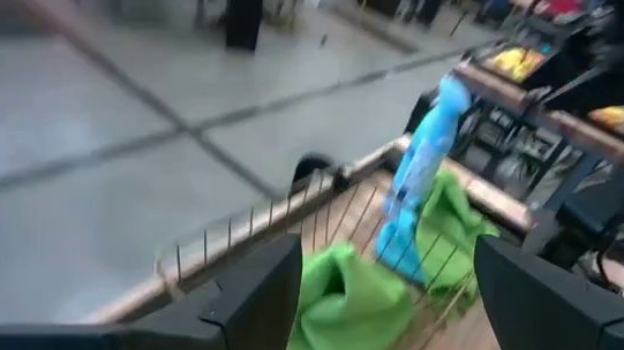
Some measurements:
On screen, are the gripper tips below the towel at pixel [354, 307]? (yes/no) No
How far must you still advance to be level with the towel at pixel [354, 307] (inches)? 8.1in
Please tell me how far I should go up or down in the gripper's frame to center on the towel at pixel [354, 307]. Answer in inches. Down: 7.1in
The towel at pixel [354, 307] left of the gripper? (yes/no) Yes
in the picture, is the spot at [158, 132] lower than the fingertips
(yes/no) No
